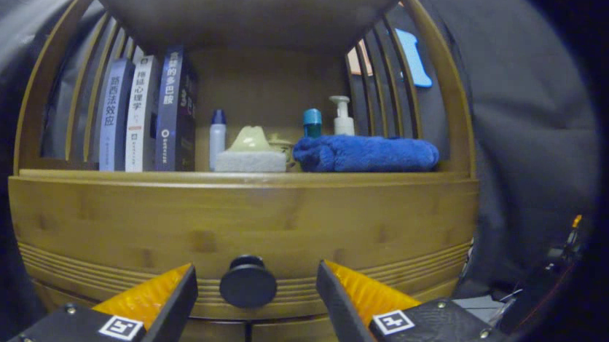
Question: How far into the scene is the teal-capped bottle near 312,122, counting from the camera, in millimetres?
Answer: It's 470mm away.

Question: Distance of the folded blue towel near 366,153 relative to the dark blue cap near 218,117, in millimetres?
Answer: Roughly 300mm.

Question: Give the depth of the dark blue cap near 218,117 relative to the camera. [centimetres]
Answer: The camera is 43.0cm from the dark blue cap near 218,117.

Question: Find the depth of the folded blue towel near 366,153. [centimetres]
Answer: It's about 26.9cm away.

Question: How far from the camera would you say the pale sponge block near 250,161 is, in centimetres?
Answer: Approximately 21.4cm.

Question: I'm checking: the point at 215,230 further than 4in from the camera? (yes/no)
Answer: Yes.

